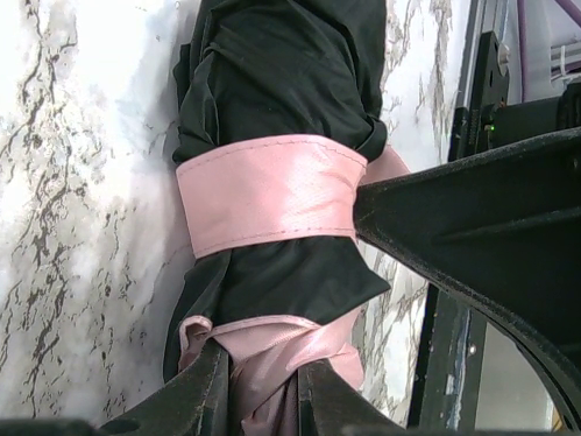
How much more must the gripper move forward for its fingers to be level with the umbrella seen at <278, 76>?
2.0 inches
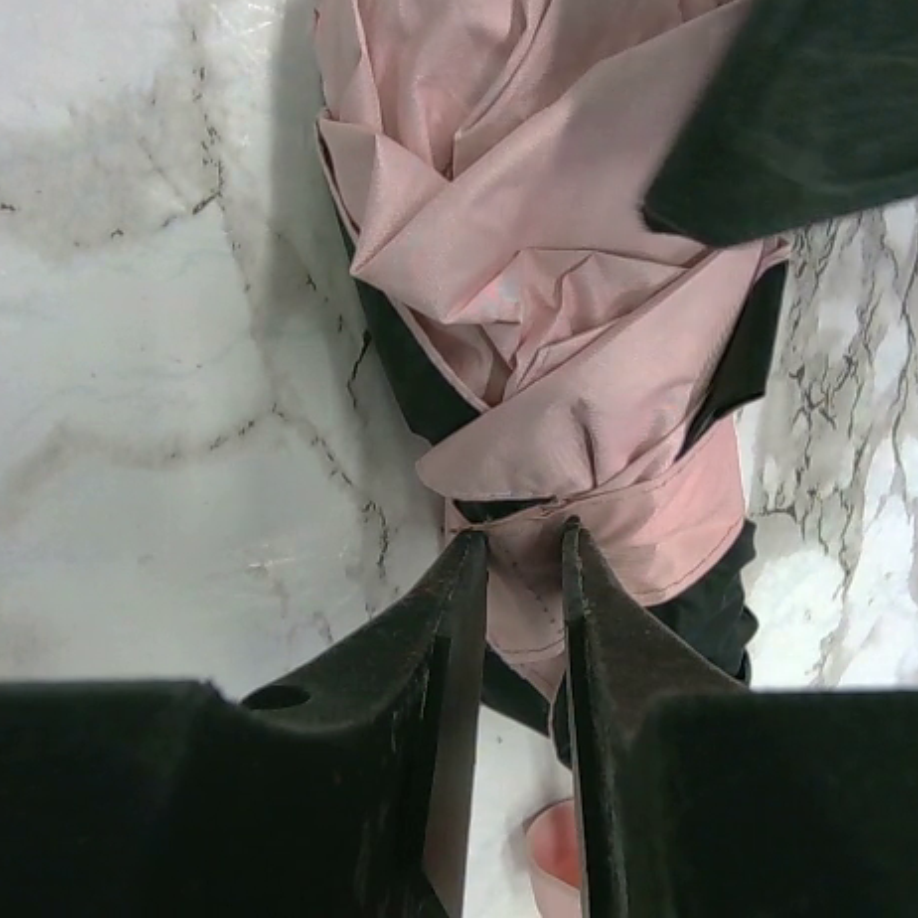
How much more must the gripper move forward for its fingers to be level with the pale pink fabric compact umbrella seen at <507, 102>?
1.2 inches
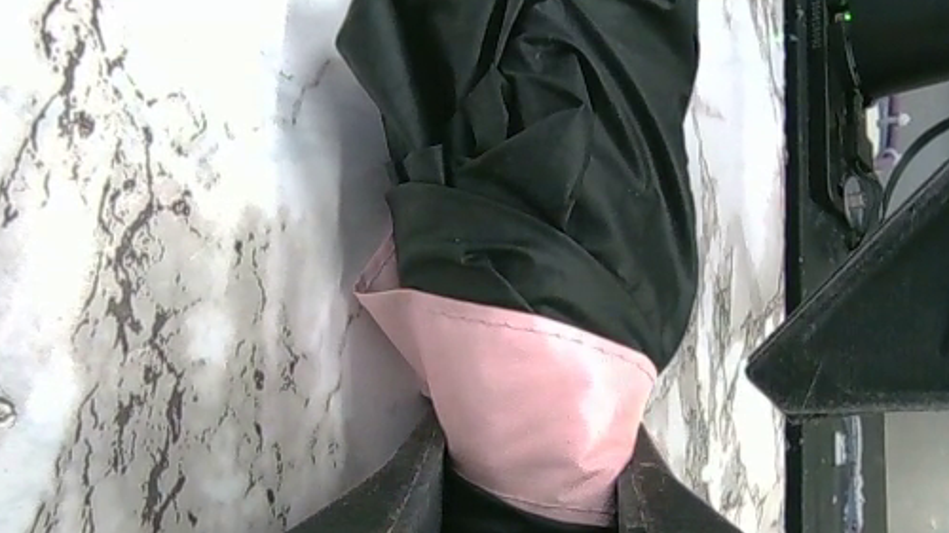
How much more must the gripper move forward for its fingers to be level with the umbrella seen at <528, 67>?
1.2 inches
